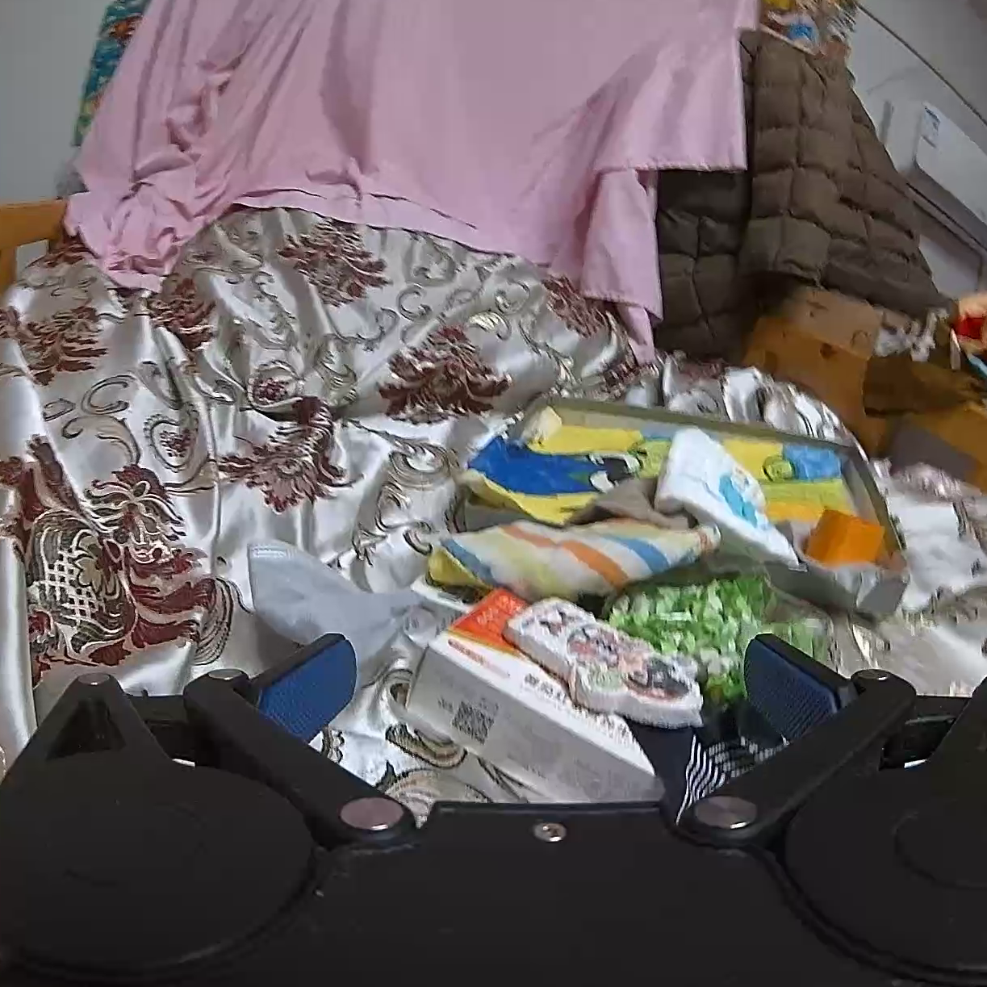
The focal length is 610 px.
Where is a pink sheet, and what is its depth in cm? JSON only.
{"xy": [423, 100], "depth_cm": 97.0}
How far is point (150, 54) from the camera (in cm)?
73.2
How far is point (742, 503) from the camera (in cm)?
44.3
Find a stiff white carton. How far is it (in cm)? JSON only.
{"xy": [512, 713], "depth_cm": 25.8}
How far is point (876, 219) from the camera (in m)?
0.933
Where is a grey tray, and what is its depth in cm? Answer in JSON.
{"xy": [879, 503], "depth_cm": 51.2}
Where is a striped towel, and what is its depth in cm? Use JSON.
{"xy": [568, 556], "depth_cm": 33.5}
